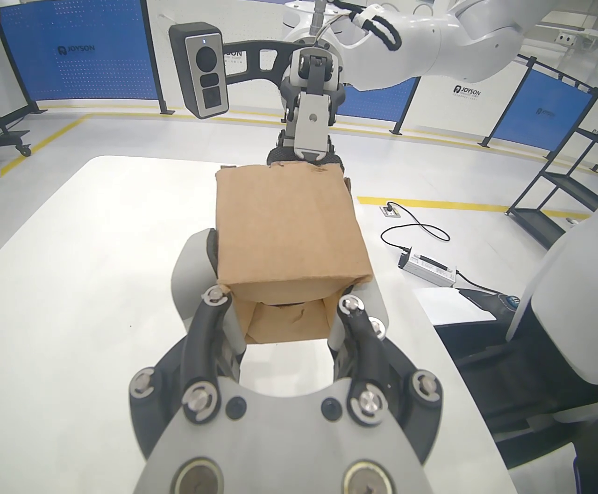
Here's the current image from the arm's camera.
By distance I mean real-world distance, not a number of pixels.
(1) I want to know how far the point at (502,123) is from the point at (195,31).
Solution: 4414 mm
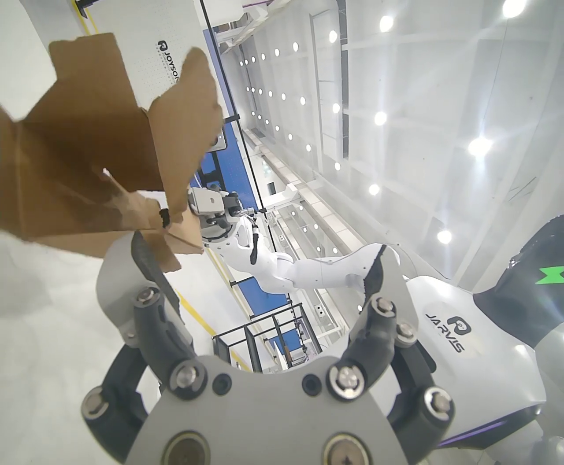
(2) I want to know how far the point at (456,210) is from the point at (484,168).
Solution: 817 mm
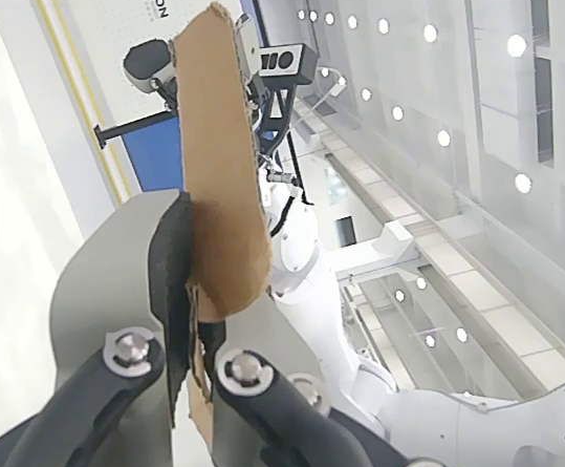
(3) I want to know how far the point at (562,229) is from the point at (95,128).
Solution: 4796 mm
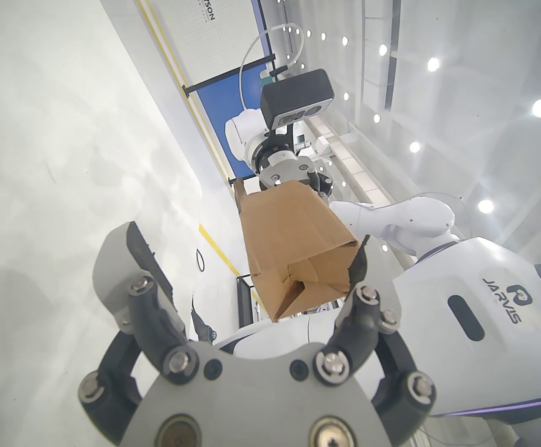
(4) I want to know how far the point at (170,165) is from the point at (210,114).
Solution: 2734 mm
